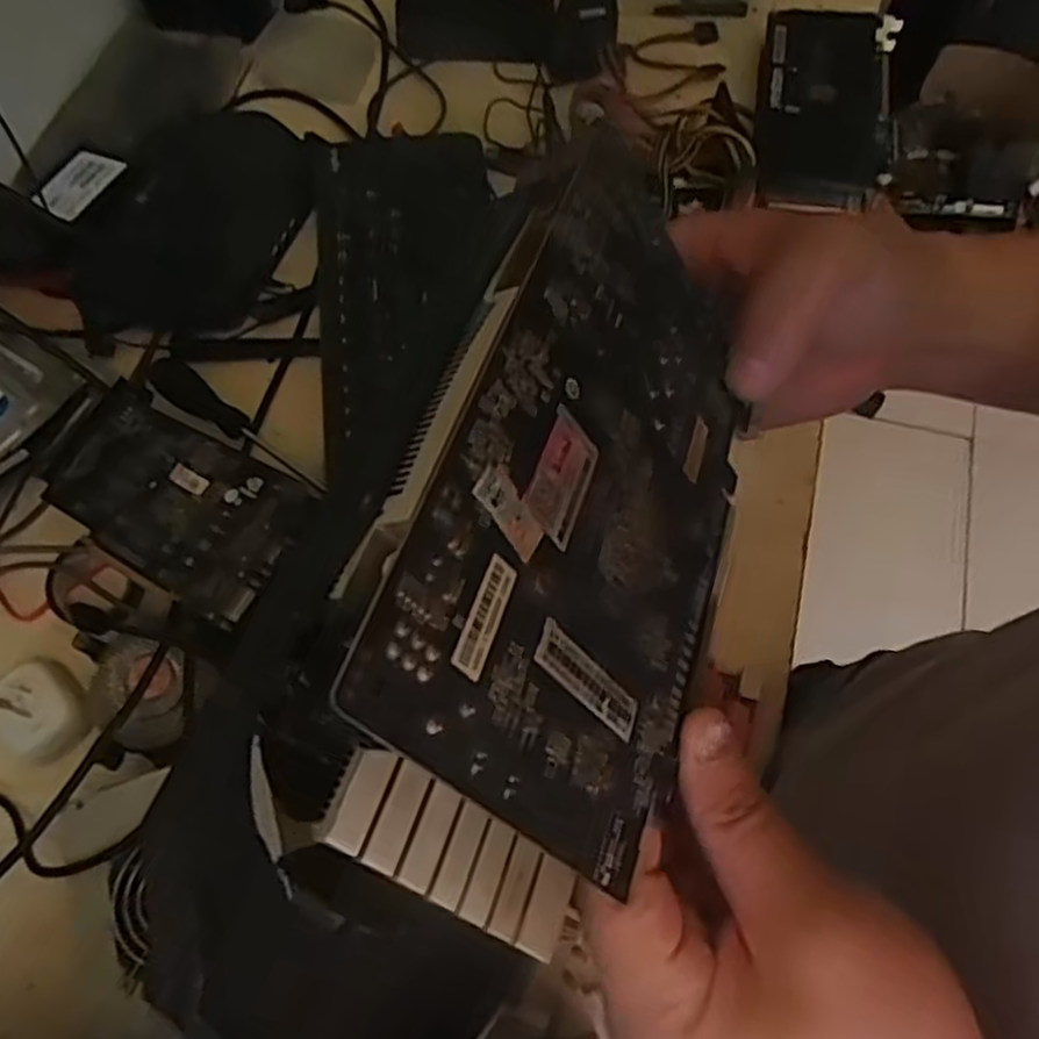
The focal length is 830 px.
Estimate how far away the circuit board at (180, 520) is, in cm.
56.1
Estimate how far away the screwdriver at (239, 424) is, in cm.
61.2
